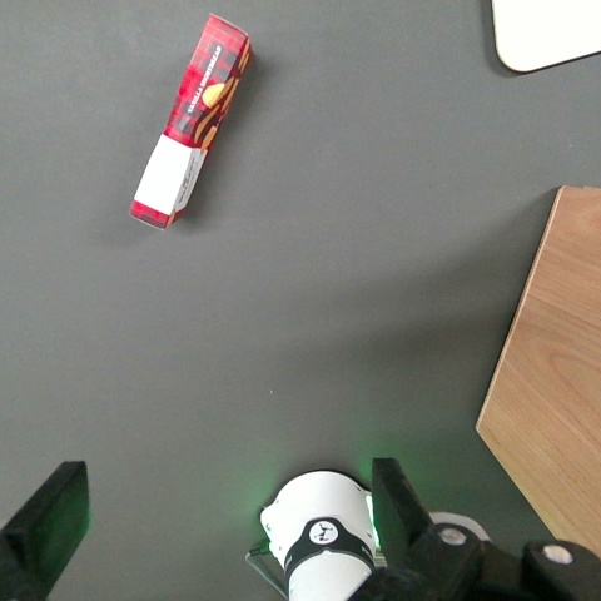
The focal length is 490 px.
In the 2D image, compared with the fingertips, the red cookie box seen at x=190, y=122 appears higher.
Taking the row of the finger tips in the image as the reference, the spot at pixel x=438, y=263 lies above it.
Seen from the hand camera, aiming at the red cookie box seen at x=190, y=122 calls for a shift up.
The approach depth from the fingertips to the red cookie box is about 0.349 m.
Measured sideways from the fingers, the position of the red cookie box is 0.057 m left.
